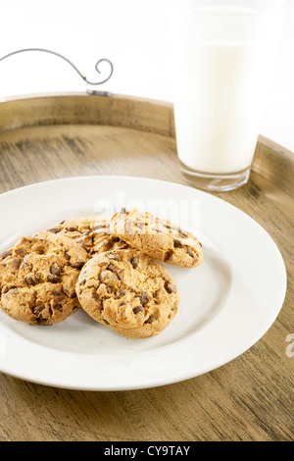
1. how long is the white milk at <220, 87> actually, not in the image
(Unit: metres) Reply in plain English.
It's 0.122 m long.
2. Tell me if the chocolate chip cookie at <128, 292> would slide into a 0.09 m opening without touching the sides. Answer yes or no.
Yes.
3. Tell me if the white milk at <220, 87> is wider than 0.15 m. Answer yes or no.
No.
4. What distance is there between the chocolate chip cookie at <128, 292> and the white milk at <220, 87> in metres? Reply in plain English.
Looks like 0.184 m.
